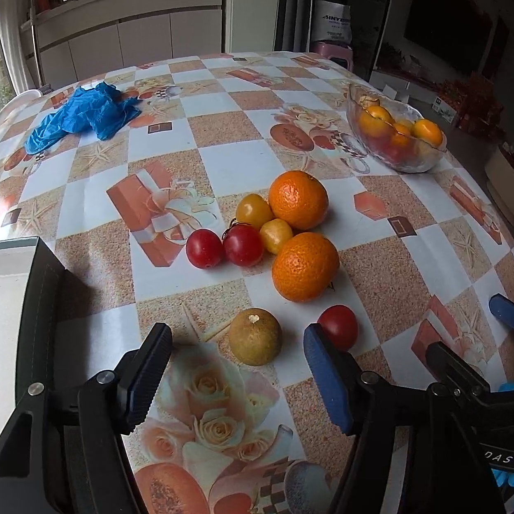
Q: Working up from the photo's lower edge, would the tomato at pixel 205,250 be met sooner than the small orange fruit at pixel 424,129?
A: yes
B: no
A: A: yes
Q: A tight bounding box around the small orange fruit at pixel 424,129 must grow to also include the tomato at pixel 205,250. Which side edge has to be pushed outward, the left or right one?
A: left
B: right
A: A: left
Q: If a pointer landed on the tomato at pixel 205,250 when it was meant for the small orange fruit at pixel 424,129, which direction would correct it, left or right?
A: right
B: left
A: A: right
